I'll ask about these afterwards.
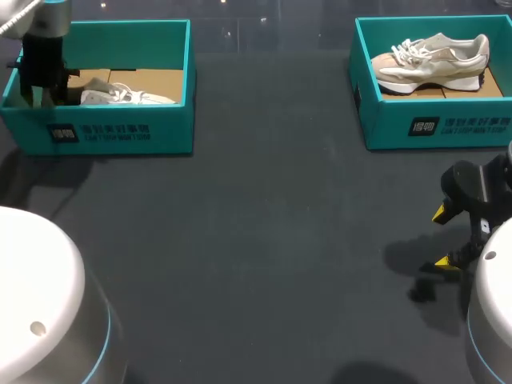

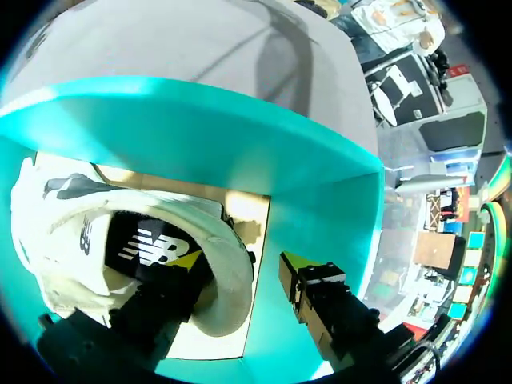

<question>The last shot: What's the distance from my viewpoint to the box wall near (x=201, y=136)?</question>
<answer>Approx. 6.5 centimeters.</answer>
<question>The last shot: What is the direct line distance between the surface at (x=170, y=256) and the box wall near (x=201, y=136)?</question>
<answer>Approx. 9.8 centimeters.</answer>
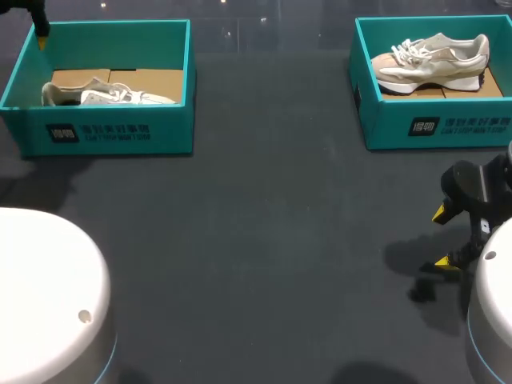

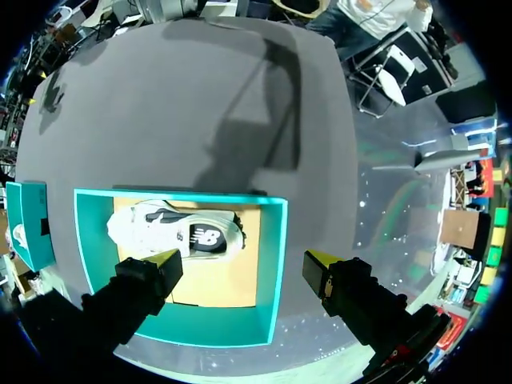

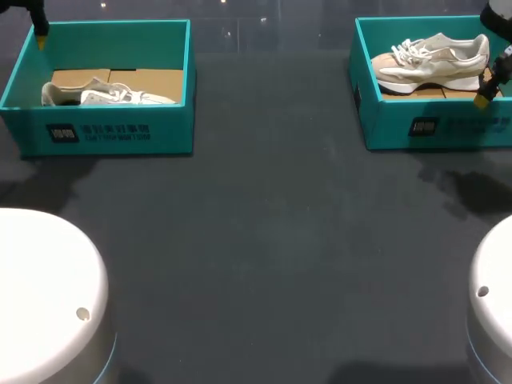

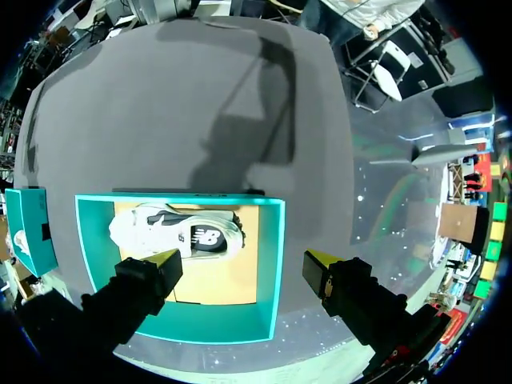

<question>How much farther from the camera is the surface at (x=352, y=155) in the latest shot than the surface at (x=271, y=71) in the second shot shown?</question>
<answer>21.3 centimeters.</answer>
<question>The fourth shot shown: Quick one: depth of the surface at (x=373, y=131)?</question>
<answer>Approx. 135.5 centimeters.</answer>
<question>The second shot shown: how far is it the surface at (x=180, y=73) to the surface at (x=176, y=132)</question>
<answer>Approx. 17.7 centimeters.</answer>
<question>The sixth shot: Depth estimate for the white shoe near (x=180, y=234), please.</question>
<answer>Approx. 25.8 centimeters.</answer>
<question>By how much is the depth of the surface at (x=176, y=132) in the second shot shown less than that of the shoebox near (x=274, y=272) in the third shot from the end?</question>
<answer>19.1 centimeters.</answer>
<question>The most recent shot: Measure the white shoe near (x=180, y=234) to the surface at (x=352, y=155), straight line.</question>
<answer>Approx. 48.1 centimeters.</answer>
